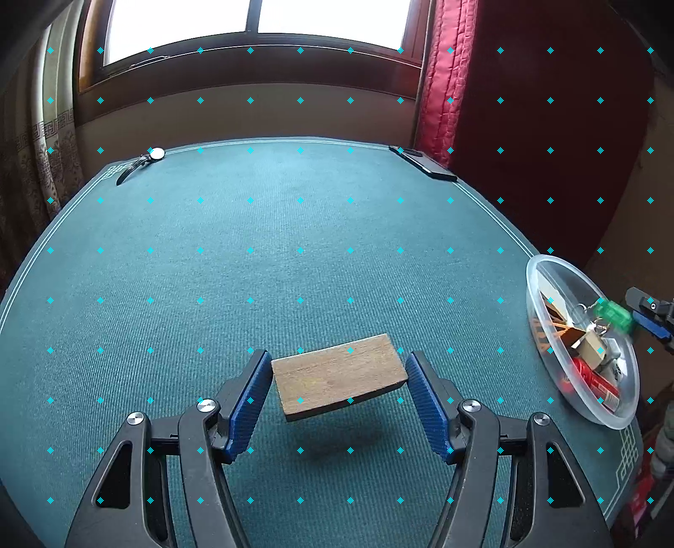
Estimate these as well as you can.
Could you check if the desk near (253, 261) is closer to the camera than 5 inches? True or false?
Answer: False
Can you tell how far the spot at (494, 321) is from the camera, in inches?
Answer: 7.8 inches
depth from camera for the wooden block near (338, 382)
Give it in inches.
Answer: 4.2 inches
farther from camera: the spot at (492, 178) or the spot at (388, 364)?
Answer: The spot at (492, 178)
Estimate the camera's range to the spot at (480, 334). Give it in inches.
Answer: 7.3 inches
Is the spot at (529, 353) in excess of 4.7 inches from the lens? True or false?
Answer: True
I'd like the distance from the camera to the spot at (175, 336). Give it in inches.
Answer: 5.8 inches
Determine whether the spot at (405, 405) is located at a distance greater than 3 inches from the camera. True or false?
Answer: True
